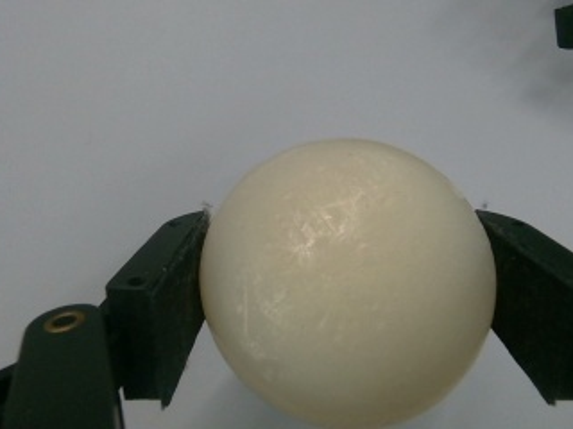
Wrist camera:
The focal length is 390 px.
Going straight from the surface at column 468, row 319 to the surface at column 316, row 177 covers 4.1 cm.
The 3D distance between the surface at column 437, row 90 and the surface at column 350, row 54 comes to 6.2 cm.
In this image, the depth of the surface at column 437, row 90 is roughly 24.0 cm.
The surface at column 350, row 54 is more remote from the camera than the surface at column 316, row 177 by 17.7 cm.
